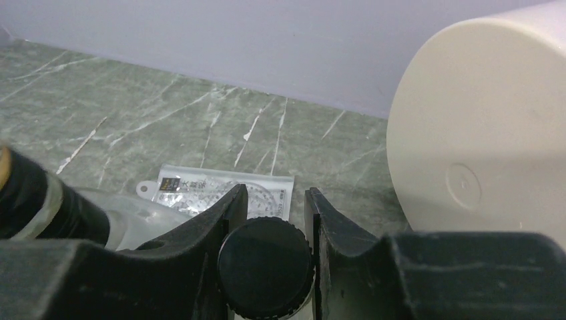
Need depth of pixel (33, 213) from the camera. I need it in cm.
=> Around 7.6 centimetres
Camera distance of pixel (316, 114) (cm)?
=> Around 44.0 centimetres
How much farther from the viewer is pixel (434, 218) than pixel (490, 39) (cm)?
=> Around 10.7 centimetres
What's the distance from my viewpoint to pixel (374, 226) (cm)?
=> Around 34.6 centimetres
Pixel (103, 237) or pixel (157, 253): which one is farther away from the camera?
=> Pixel (103, 237)
What's the straight distance from pixel (157, 253) over to pixel (316, 114) (cm)?
=> Around 39.3 centimetres
Pixel (490, 39) and pixel (374, 226): distance (cm)?
=> Around 23.2 centimetres
